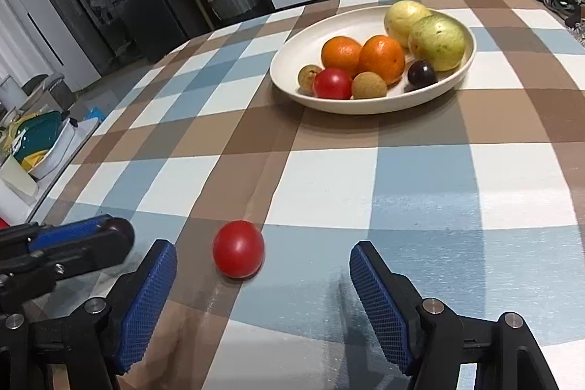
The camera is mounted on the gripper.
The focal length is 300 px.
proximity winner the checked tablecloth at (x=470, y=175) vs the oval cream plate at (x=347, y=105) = The checked tablecloth
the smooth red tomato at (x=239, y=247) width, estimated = 0.03 metres
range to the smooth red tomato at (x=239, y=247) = 0.15 metres
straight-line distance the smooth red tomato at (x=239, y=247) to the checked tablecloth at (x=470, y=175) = 0.14 metres
